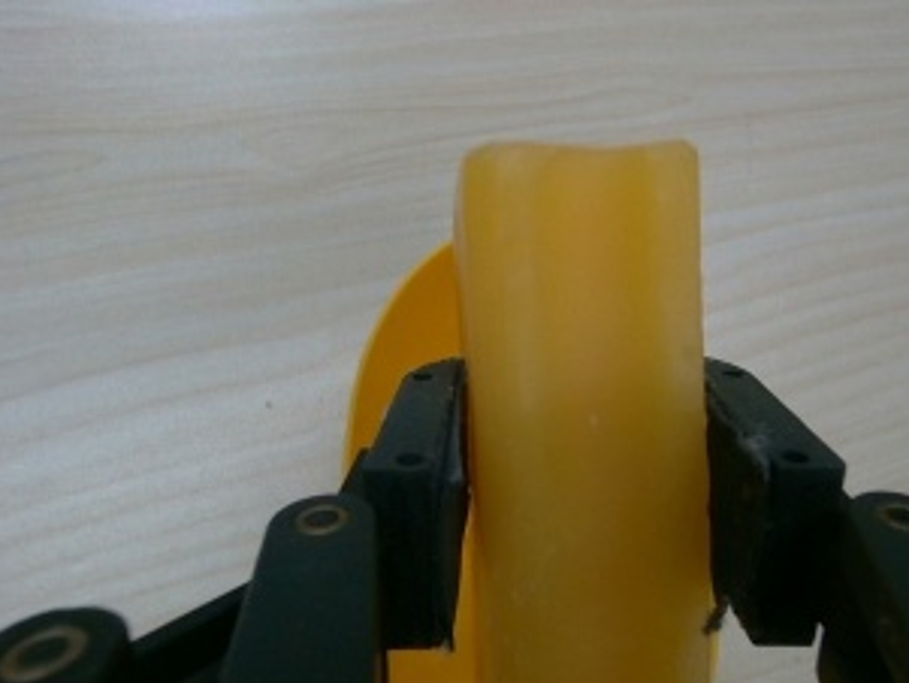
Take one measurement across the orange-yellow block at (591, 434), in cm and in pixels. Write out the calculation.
True size ≈ 2.9 cm
Endpoints: (473, 438), (703, 432)
Size in pixels = √((703 - 473)² + (438 - 432)²) = 230 px
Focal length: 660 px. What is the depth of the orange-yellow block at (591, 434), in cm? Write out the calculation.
Distance = focal length · true size / size in pixels = 660 · 2.9 / 230 = 8.3 cm
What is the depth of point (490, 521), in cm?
8.4
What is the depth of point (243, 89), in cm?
19.9
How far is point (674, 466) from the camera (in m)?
0.082
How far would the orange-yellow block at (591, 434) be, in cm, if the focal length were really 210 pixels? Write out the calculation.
Distance = focal length · true size / size in pixels = 210 · 2.9 / 230 = 2.6 cm
